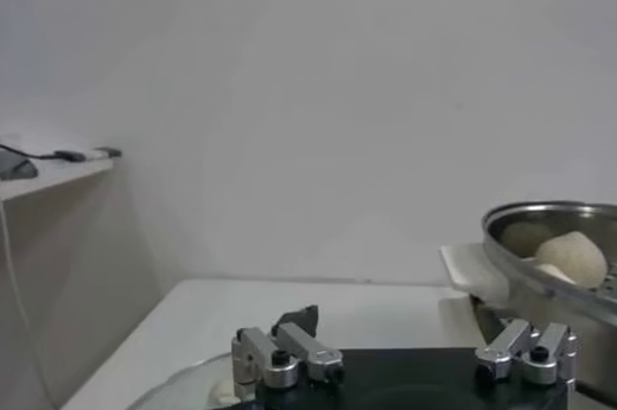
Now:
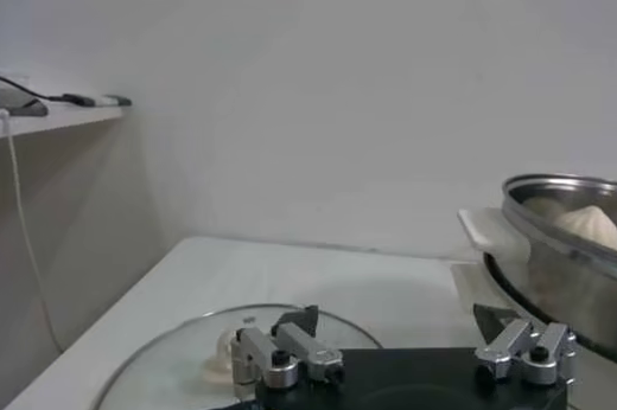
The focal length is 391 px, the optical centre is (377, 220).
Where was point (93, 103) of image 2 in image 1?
[83, 158]
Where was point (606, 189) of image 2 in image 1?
[587, 211]
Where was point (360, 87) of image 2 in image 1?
[342, 123]
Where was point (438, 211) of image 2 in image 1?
[429, 238]
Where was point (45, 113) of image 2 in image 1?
[36, 173]
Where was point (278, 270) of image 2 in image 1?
[272, 310]
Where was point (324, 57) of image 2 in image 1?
[305, 98]
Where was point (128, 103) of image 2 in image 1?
[118, 154]
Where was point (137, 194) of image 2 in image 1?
[130, 242]
